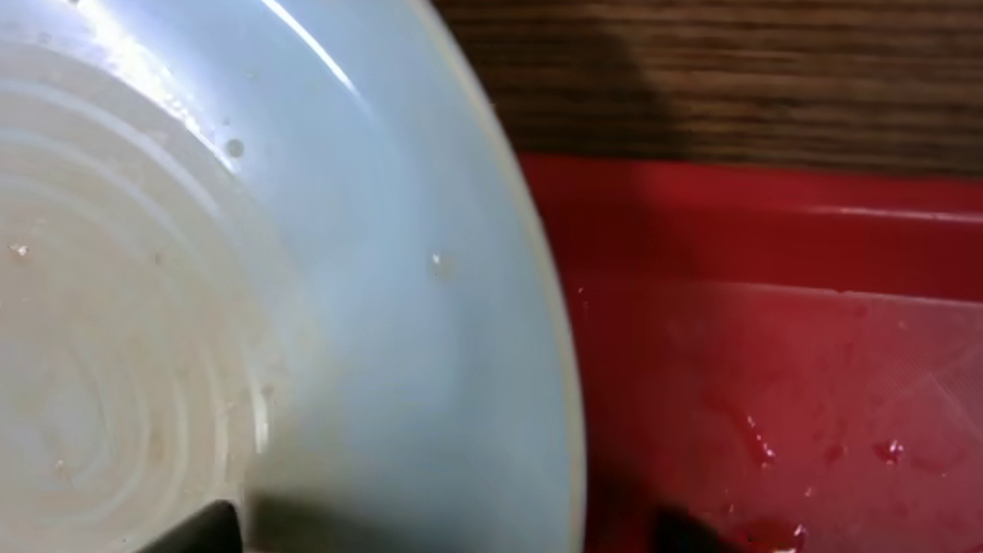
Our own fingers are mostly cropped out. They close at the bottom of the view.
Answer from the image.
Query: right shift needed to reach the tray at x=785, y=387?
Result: yes
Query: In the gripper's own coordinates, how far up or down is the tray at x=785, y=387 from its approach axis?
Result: 2.2 cm up
